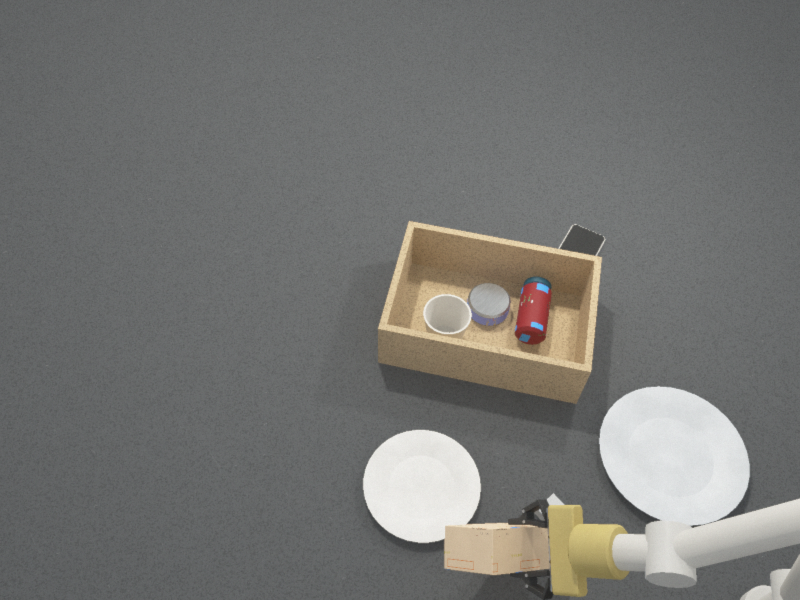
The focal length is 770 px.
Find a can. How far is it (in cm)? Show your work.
Pixel: (489, 304)
Opposite edges: (468, 304), (510, 304)
Apparent span = 510 - 468 = 42 px
True span ≈ 8.3 cm
Distance from the camera = focal length × true span / apparent span = 770 × 8.3 / 42 = 152.2 cm
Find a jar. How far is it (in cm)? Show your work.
Pixel: (533, 311)
Opposite edges: (519, 308), (548, 312)
Apparent span = √((548 - 519)² + (312 - 308)²) = 29 px
True span ≈ 5.7 cm
Distance from the camera = focal length × true span / apparent span = 770 × 5.7 / 29 = 151.3 cm
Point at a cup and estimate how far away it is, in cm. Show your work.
Pixel: (447, 316)
Opposite edges: (424, 310), (470, 319)
Apparent span = √((470 - 424)² + (319 - 310)²) = 47 px
True span ≈ 8.9 cm
Distance from the camera = focal length × true span / apparent span = 770 × 8.9 / 47 = 145.8 cm
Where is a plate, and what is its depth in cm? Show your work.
Pixel: (421, 485)
Opposite edges: (374, 517), (468, 454)
Apparent span = √((468 - 374)² + (517 - 454)²) = 113 px
True span ≈ 19.9 cm
Distance from the camera = focal length × true span / apparent span = 770 × 19.9 / 113 = 135.6 cm
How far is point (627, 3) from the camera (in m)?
2.153
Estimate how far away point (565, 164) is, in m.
1.787
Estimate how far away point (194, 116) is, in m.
1.847
